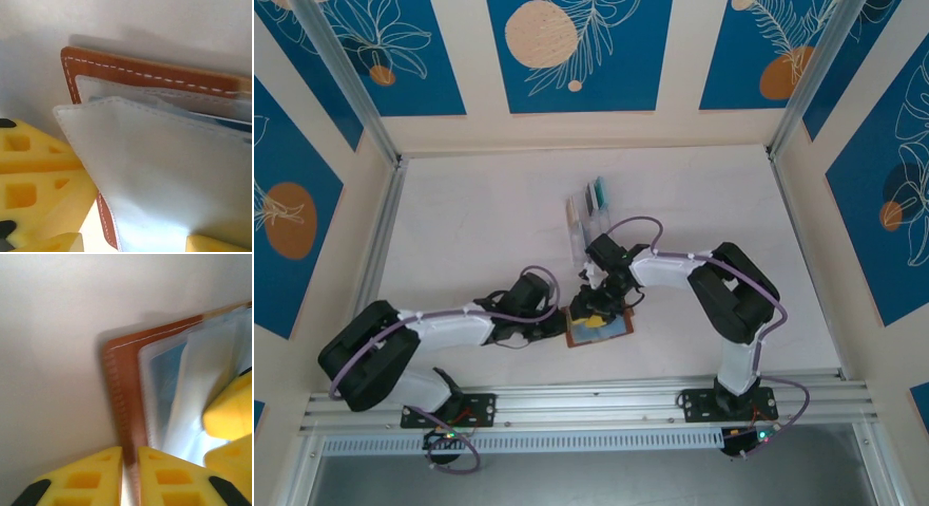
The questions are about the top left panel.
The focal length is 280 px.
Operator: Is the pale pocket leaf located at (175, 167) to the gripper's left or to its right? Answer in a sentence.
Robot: From the hand's current position, the pale pocket leaf located at (175, 167) is to the right.
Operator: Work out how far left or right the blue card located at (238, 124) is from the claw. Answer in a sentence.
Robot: The left/right displacement of the blue card located at (238, 124) relative to the tool tip is 0.9 in right.
